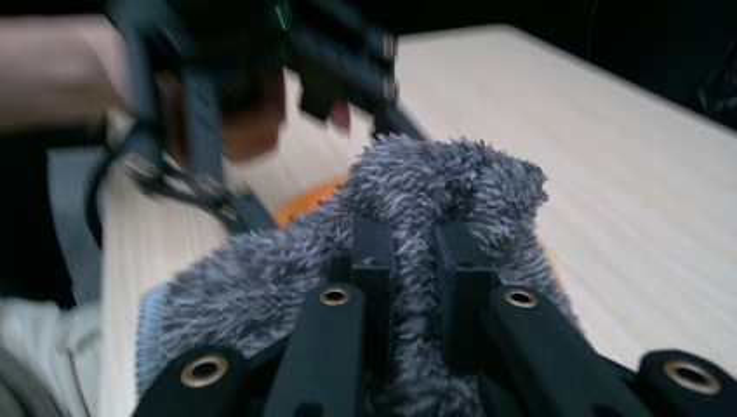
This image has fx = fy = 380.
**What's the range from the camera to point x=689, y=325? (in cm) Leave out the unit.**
23

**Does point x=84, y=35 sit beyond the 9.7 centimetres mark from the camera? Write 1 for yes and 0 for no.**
1

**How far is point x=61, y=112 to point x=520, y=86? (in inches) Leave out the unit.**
18

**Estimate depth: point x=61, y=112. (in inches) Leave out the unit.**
10

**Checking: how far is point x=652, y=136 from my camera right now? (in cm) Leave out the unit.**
40

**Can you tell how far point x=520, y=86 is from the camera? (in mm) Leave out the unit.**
473

